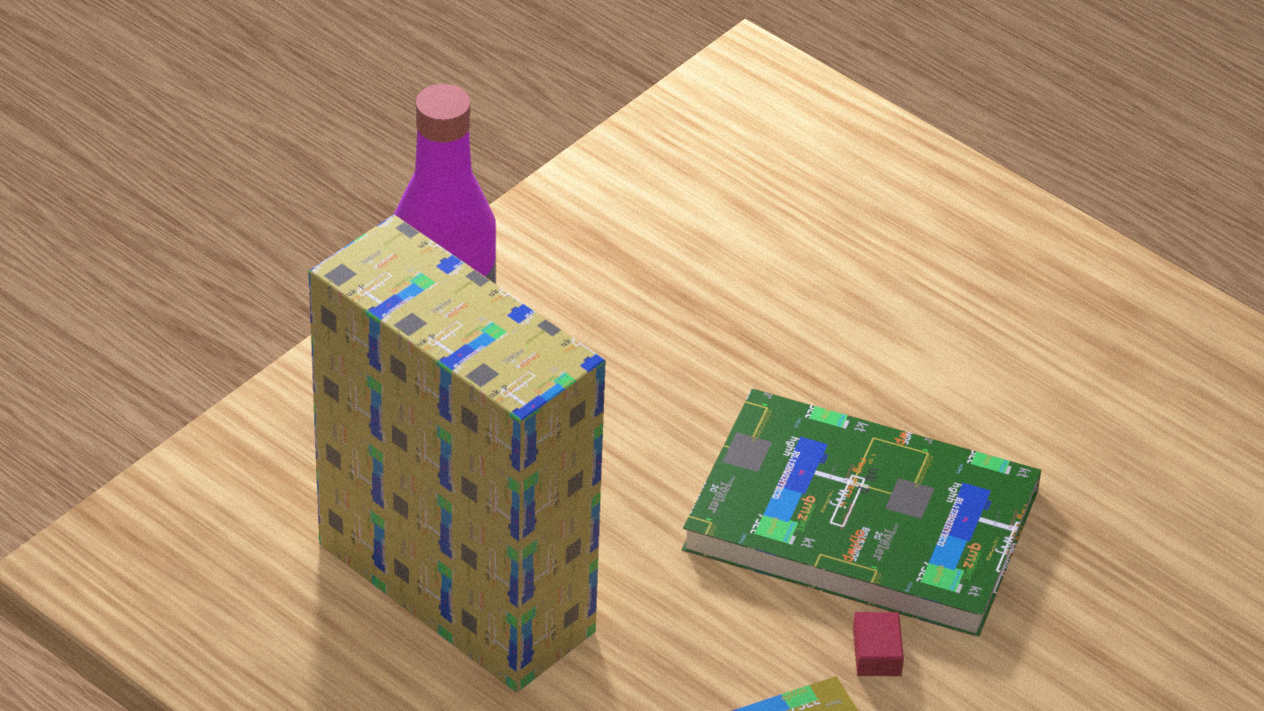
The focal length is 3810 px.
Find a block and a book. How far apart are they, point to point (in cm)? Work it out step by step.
Block: at (878, 643), depth ≈ 211.9 cm
Book: at (862, 512), depth ≈ 218.7 cm
Gap across the image ≈ 7.1 cm
Depth gap = 218.7 − 211.9 = 6.8 cm
Straight-line distance = √(gap across the image² + depth gap²) = √(7.1² + 6.8²) = 9.8 cm
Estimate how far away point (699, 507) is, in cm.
218.5
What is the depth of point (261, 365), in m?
3.40
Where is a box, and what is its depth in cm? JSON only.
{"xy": [457, 450], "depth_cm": 201.6}
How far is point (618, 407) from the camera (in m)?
2.27
